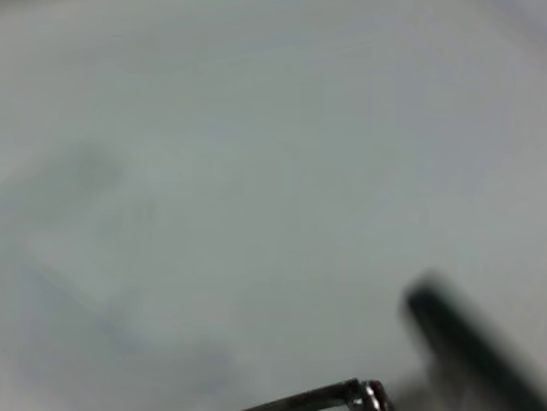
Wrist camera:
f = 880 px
How far are the point at column 376, row 270 and the point at column 317, row 169 from each other? Use centimetres. Number only.
=> 8.6
If I'm looking through this camera, how far away is the point at column 376, row 270? Use centimetres. Number only.
=> 49.4
Could you estimate how far the point at column 265, row 158 is from the camera? Use centimetres. Number only.
=> 55.7
Work out how far the point at column 61, row 161 is from the camera's viewpoint. Use centimetres. Number only.
=> 55.6
